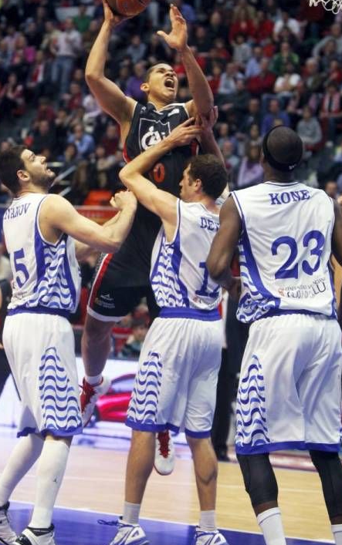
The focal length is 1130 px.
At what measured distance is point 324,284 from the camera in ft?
17.9

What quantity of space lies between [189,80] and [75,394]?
192 cm

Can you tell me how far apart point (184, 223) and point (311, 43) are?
40.5ft

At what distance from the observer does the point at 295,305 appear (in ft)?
17.5

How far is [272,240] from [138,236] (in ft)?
5.09

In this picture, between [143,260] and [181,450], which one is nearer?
[143,260]

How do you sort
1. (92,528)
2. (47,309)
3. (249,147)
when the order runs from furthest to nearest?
(249,147) → (92,528) → (47,309)

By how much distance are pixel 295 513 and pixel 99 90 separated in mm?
3680

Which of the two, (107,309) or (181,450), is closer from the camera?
(107,309)

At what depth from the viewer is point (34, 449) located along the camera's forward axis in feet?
20.5

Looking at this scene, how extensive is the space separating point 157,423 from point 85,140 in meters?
12.4

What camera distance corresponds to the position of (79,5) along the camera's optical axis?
73.5 feet

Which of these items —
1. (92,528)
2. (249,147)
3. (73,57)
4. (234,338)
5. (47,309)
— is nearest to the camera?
(47,309)

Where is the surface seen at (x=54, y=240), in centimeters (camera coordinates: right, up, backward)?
(-63, 17, -606)

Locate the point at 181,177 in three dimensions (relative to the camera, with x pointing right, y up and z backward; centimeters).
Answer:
(6, 57, -673)

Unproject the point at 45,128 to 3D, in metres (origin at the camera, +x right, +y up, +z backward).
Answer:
(-2.13, 2.44, -19.02)

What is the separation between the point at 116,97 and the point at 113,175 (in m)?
10.1

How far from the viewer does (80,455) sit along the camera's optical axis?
1129cm

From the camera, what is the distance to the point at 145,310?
14133mm

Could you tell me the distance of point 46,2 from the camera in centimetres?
2237

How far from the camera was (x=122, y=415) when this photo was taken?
1266 cm

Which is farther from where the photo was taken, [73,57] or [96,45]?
[73,57]

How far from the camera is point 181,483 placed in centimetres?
986
